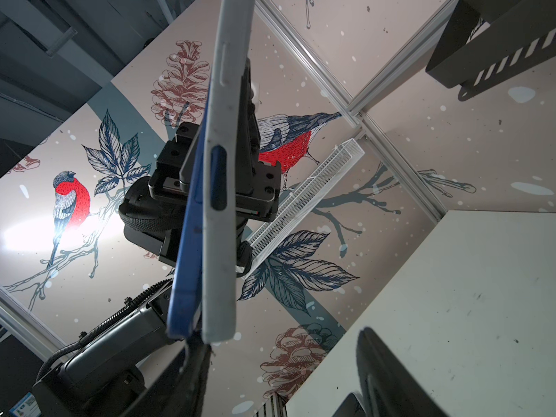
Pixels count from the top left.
Locate a blue slab and estimate the distance from the camera (mm).
<187, 253>, 81 mm
